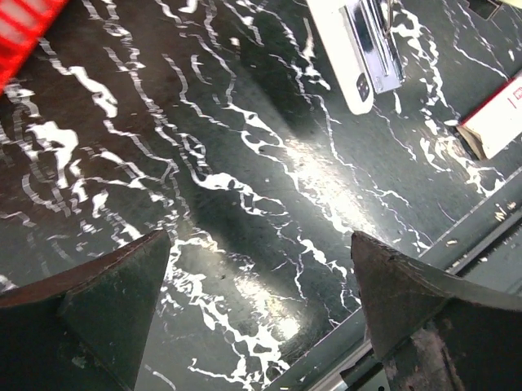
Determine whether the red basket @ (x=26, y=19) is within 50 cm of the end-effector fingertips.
yes

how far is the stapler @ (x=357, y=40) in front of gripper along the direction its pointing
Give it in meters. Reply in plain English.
Only counting the approach direction, the stapler @ (x=357, y=40) is forward of the fingertip plane by 0.098 m.

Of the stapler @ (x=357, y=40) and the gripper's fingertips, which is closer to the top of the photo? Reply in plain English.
The stapler @ (x=357, y=40) is nearer the top of the photo than the gripper's fingertips.

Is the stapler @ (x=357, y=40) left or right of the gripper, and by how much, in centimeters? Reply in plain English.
With respect to the gripper tips, the lateral displacement of the stapler @ (x=357, y=40) is 5.4 cm right.

